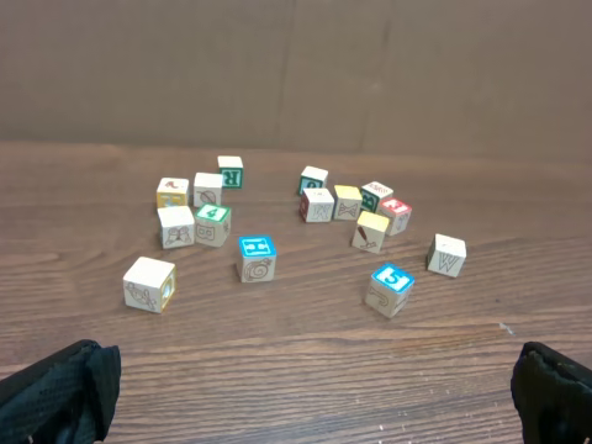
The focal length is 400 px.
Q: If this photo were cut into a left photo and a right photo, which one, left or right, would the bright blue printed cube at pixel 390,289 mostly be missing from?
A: left
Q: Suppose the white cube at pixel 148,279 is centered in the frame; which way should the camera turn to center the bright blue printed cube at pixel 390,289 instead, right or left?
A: right
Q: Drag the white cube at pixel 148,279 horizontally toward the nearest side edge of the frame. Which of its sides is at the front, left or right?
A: left
